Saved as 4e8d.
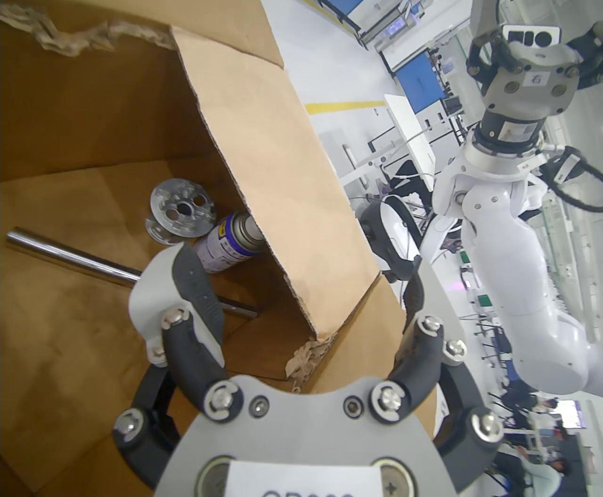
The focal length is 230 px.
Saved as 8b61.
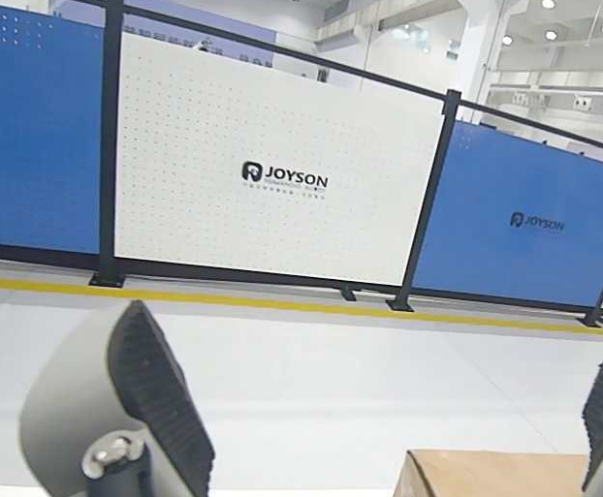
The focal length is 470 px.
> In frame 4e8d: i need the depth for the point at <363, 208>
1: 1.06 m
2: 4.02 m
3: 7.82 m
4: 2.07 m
4
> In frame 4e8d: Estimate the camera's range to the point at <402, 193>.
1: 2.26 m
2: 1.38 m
1
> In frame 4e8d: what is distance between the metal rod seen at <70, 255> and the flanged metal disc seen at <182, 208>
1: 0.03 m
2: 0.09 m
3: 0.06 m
2
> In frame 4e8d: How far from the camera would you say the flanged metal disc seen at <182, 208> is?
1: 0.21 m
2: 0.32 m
1
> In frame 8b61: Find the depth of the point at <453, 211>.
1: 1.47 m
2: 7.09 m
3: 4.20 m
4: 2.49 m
4
